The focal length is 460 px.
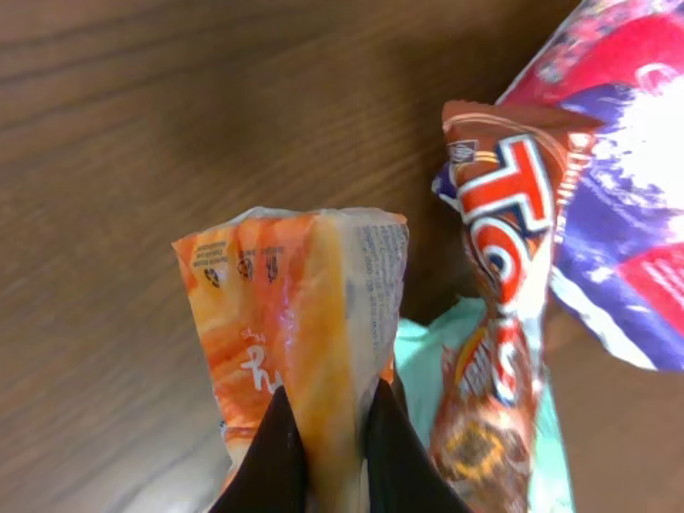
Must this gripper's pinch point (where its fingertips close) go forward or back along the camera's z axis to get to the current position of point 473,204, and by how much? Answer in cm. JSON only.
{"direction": "forward", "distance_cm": 6.5}

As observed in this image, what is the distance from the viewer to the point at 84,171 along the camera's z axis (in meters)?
0.195

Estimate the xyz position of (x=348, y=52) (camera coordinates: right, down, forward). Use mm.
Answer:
(3, -98, 220)

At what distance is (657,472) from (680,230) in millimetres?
153

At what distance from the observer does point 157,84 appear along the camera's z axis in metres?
0.201

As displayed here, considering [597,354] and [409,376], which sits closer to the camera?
[409,376]

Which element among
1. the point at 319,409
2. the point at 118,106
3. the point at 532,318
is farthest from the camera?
the point at 118,106

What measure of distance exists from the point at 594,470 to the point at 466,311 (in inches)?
5.06

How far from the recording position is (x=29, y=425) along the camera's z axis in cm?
19.1

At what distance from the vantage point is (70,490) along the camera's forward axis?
0.194 meters

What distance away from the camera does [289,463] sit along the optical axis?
0.214ft

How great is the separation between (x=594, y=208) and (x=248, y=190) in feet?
0.474

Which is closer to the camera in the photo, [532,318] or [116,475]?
[532,318]

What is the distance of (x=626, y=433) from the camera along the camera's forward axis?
25.3 centimetres

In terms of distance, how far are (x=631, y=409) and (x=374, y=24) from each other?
242 mm

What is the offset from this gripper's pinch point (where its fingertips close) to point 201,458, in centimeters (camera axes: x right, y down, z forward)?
(-6.0, 5.7, 11.2)

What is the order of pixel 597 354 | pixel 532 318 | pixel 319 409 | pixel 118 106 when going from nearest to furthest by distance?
pixel 319 409
pixel 532 318
pixel 118 106
pixel 597 354

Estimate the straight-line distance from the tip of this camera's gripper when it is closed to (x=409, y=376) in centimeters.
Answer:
11.5

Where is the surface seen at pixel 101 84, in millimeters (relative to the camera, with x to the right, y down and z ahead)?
(-105, -75, 196)

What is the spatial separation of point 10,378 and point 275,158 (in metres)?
0.148

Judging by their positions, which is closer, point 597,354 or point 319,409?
point 319,409

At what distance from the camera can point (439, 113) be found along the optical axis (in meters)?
0.231

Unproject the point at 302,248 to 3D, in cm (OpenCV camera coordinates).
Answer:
(-0.7, -0.1, 7.8)

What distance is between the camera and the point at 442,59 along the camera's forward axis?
0.757 feet

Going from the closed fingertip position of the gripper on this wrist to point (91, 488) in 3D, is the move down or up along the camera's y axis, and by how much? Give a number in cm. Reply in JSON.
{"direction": "down", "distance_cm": 6.7}

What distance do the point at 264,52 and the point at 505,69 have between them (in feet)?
0.401

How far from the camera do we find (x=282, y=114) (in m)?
0.214
